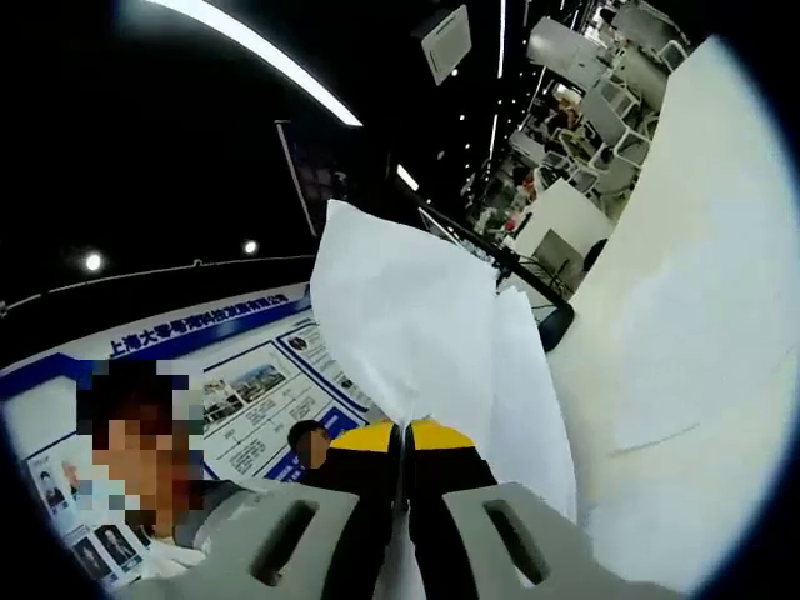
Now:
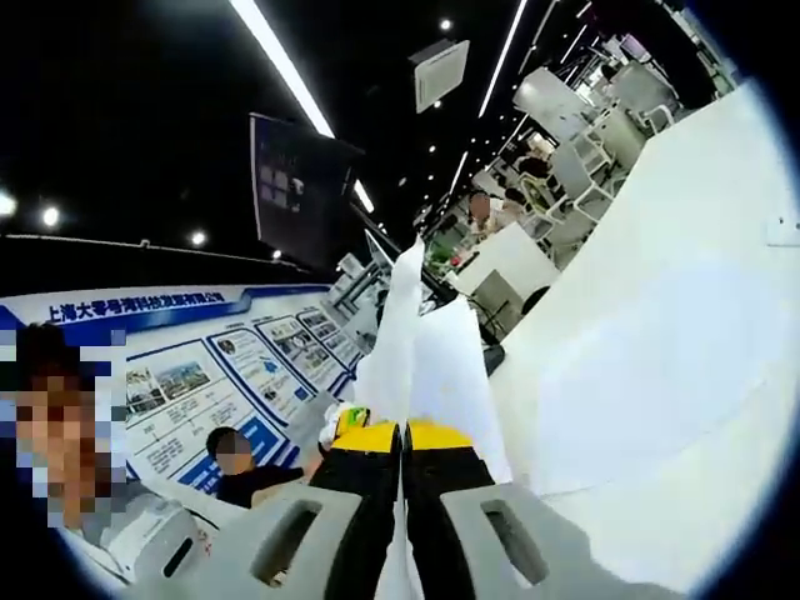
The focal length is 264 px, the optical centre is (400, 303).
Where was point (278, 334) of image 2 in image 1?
hidden
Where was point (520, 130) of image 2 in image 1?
[543, 84]
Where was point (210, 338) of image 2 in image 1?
[280, 338]
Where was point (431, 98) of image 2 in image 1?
[447, 67]
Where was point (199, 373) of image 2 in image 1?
[274, 373]
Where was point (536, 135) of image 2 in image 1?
[560, 86]
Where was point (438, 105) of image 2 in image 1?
[455, 73]
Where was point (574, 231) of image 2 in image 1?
[619, 179]
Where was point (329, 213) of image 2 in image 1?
[378, 198]
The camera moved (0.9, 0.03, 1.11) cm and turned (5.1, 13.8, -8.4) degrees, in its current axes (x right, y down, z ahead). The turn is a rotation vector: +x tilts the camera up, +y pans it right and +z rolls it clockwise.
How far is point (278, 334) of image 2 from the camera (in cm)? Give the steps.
Same point in image 1: hidden, so can't triangulate
Depth by eye ~ 277.1 cm
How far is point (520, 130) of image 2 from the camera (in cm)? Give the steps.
Same point in image 1: (543, 84)
Lens distortion: too large to triangulate
Depth by eye ~ 444.7 cm
